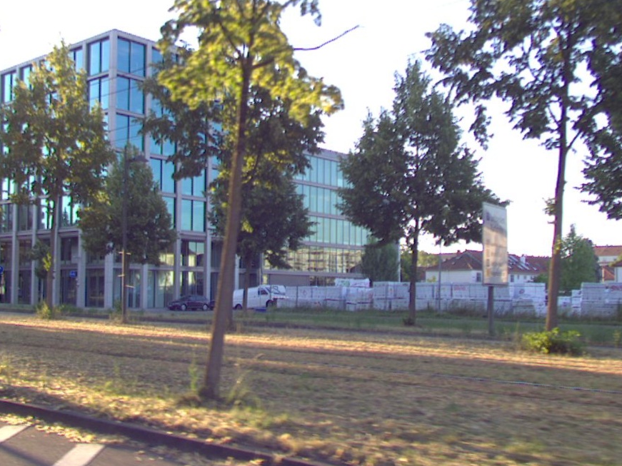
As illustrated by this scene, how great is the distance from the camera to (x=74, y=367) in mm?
11160

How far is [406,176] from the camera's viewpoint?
31707mm

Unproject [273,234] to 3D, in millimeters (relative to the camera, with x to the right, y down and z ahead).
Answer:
(-2037, 97, 37255)

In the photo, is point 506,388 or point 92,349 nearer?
point 506,388

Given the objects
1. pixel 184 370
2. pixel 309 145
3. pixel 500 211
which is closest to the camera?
pixel 184 370

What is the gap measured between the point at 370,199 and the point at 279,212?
5748mm

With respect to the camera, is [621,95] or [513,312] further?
[513,312]

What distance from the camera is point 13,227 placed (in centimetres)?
7204

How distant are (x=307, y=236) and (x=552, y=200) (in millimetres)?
22447

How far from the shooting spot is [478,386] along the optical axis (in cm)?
976

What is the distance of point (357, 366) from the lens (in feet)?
40.2

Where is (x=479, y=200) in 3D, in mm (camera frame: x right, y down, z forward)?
(6840, -1254, 29986)

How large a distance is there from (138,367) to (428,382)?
4.53 meters

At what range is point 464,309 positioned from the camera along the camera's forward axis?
141 ft

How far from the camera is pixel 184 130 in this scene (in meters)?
22.6

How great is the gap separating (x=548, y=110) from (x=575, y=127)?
48.1 inches

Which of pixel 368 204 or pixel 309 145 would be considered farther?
pixel 368 204

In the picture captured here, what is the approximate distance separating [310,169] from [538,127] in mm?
8907

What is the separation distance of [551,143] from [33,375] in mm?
12169

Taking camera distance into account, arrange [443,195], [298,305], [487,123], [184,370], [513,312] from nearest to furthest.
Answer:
[184,370]
[487,123]
[443,195]
[513,312]
[298,305]

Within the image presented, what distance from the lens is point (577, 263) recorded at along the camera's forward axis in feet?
181

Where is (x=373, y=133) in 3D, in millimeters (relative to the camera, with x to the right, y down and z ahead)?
(2622, -4120, 30942)

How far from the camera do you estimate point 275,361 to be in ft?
43.8
